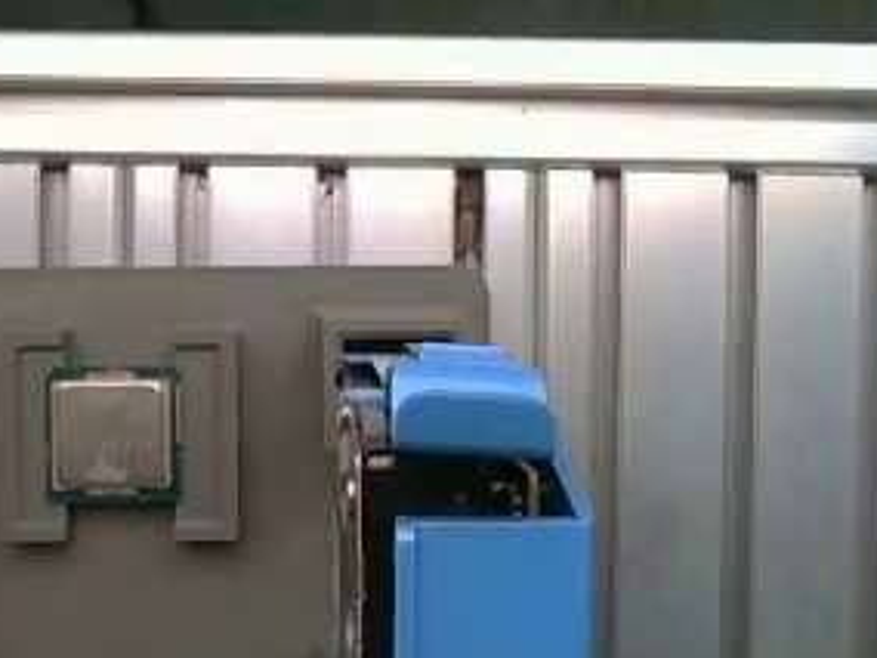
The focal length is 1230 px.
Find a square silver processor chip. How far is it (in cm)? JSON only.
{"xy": [109, 415], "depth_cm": 33.1}
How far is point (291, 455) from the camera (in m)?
0.34
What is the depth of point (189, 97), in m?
0.35
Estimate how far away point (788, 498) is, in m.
0.36
